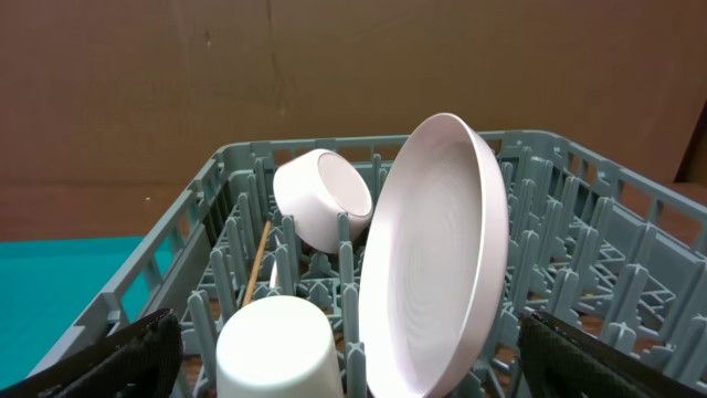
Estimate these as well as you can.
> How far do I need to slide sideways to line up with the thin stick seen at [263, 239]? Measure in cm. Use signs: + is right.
-10.8
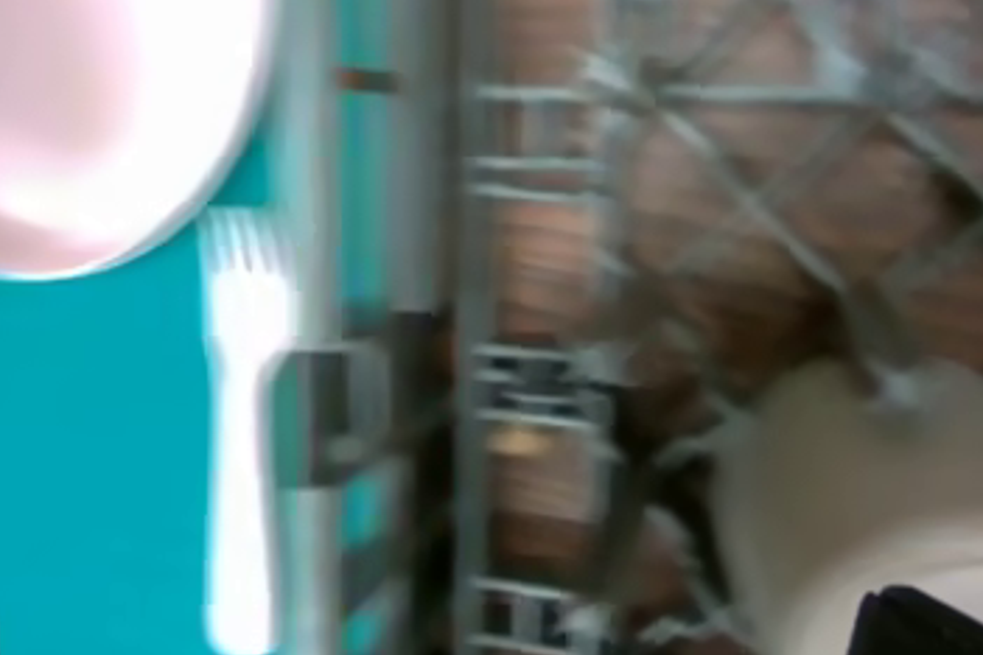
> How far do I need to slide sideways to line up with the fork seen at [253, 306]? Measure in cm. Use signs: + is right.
-5.6
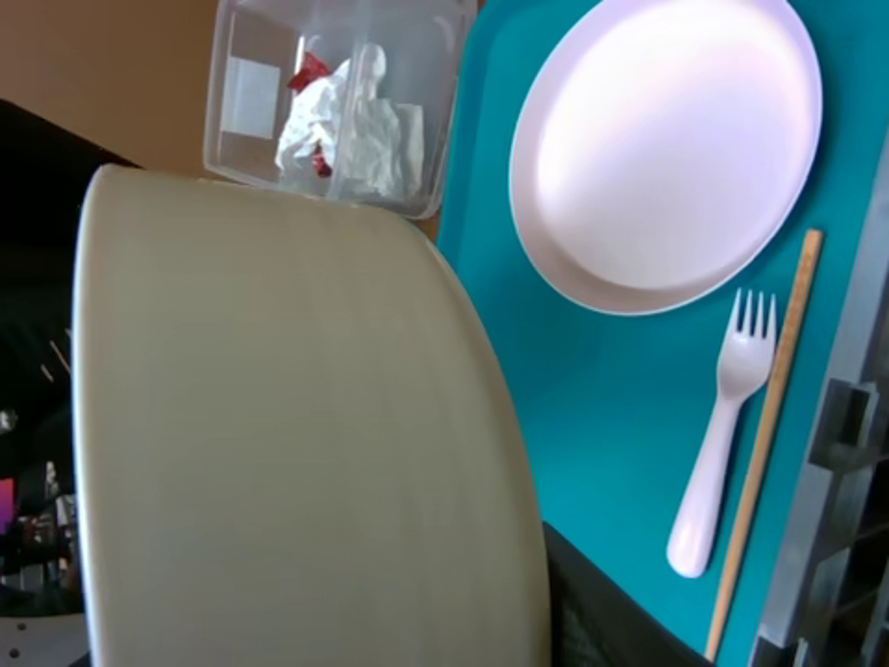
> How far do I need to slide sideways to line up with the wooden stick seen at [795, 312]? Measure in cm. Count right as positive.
19.0
